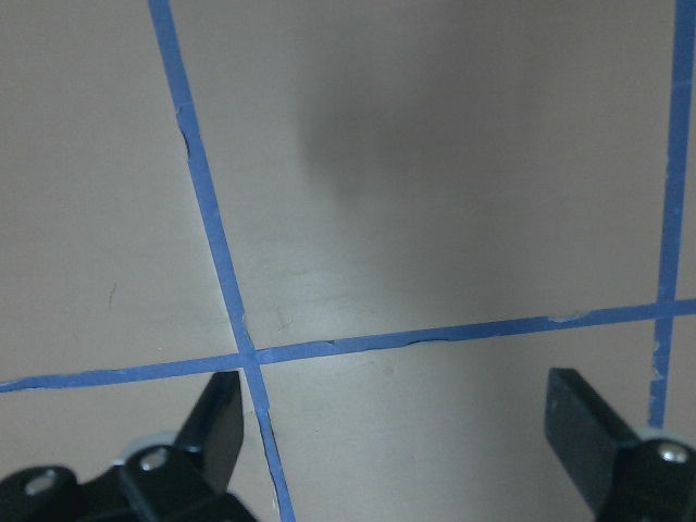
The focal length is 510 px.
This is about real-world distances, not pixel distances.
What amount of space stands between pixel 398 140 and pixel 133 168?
13.7cm

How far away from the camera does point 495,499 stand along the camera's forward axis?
1.093 ft

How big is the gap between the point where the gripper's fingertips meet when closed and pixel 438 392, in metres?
0.157

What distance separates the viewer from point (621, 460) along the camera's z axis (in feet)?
0.347

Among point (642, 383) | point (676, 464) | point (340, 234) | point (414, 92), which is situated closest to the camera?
point (676, 464)

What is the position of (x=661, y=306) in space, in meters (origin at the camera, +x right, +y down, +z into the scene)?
(0.170, 0.026, 0.282)

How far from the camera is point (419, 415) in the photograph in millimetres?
312

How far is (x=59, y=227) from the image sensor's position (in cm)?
27.6

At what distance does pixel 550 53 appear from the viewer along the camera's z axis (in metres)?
0.239

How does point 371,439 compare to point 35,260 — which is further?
point 371,439

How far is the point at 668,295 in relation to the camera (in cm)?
28.0

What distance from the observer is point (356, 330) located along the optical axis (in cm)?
29.3

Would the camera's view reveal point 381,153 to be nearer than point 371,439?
Yes

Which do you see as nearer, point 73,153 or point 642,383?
point 73,153

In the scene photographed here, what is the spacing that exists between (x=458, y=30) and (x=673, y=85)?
0.107m

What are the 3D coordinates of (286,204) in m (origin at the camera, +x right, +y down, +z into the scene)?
(-0.037, -0.029, 0.268)

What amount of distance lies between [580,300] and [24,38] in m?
0.314

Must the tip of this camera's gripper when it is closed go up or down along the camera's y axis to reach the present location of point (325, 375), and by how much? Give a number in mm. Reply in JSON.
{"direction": "down", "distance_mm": 31}

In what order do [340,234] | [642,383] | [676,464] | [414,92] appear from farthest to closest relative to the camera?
[642,383], [340,234], [414,92], [676,464]

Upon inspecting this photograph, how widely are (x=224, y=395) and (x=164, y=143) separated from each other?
174mm

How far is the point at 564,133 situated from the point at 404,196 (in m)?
0.085

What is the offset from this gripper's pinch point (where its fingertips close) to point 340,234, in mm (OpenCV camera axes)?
(-20, -52, 114)

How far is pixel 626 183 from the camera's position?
25.9 centimetres

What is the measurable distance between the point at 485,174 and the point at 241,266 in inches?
5.48

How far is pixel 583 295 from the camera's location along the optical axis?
0.282 meters

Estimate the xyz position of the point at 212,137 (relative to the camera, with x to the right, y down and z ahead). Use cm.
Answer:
(-7.3, -6.1, 25.7)

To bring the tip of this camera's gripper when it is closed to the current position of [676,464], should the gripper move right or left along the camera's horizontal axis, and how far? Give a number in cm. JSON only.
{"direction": "right", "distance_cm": 4.8}
